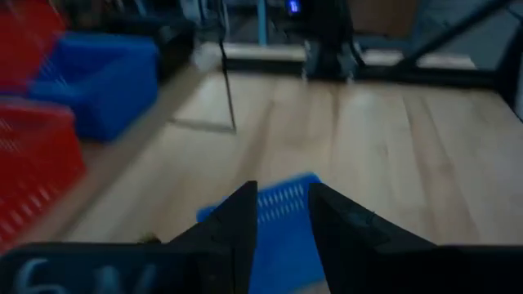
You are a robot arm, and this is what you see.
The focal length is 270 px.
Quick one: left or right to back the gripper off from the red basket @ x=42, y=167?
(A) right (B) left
A
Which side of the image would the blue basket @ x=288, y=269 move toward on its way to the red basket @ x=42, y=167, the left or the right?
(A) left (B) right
A
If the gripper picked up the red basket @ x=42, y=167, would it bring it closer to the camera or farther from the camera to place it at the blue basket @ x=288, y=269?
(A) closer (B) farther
B
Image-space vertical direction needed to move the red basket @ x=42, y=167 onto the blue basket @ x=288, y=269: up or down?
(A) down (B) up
A
